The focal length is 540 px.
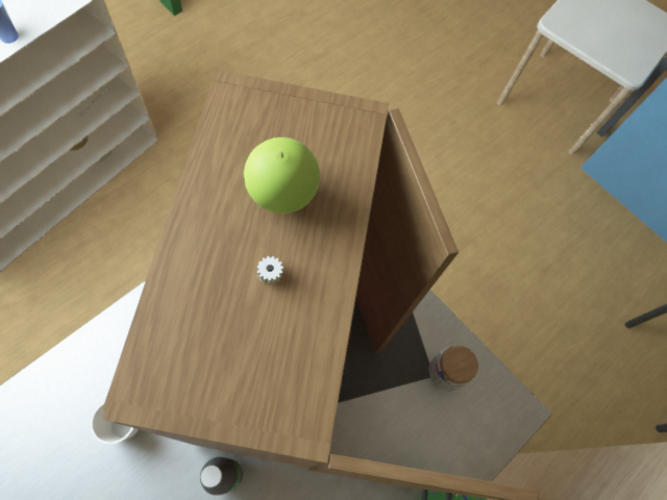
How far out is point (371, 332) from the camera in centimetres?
112.5

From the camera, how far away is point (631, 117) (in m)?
1.980

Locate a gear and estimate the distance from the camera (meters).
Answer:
(270, 266), 0.588 meters

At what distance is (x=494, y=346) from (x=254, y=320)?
1.595 metres

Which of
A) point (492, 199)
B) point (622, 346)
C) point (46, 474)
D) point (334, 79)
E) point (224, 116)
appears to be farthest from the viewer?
point (334, 79)

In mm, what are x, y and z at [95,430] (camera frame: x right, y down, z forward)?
(-431, 327, 976)

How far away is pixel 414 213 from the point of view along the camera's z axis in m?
0.696

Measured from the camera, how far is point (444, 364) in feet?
3.434

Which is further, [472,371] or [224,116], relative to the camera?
[472,371]

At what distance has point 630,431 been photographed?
1910mm

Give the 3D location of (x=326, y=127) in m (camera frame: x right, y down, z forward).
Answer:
(-0.008, -0.153, 0.675)

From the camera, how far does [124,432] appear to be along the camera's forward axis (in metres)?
1.041

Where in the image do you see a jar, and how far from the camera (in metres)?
[453,368], 1.045 metres

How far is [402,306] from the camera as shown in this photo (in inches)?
33.57

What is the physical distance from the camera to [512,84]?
228.8cm

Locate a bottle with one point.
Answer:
(221, 475)

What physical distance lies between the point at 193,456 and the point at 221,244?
610 millimetres

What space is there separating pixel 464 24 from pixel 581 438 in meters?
1.892

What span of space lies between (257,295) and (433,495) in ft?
2.062

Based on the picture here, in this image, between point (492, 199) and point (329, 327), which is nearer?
point (329, 327)
